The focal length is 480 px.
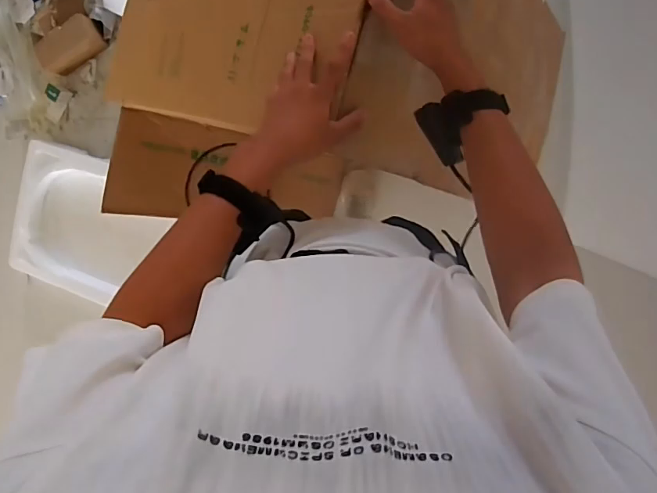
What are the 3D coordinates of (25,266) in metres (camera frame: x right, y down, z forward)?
(-1.050, 0.066, 1.444)

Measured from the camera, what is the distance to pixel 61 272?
4.751ft

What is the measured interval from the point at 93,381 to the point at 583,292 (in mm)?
384

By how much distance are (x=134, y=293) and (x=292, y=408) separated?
0.665 ft

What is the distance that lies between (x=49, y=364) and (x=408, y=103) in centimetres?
51.3

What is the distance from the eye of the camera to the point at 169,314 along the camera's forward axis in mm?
397

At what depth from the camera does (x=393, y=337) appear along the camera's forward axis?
0.354 meters

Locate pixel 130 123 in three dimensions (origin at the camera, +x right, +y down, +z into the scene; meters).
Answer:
(-0.402, -0.262, 0.918)

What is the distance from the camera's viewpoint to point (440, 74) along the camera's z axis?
470mm

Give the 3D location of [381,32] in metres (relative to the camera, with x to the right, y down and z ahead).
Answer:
(0.072, -0.254, 0.539)

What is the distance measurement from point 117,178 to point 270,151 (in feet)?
1.992

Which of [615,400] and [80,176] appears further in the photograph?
[80,176]

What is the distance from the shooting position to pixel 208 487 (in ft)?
0.718

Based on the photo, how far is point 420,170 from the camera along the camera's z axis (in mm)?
676

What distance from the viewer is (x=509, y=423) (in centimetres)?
26.5

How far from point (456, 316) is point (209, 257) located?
225 millimetres

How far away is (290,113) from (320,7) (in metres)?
0.178

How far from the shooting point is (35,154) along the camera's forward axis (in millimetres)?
1307

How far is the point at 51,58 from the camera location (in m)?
1.260
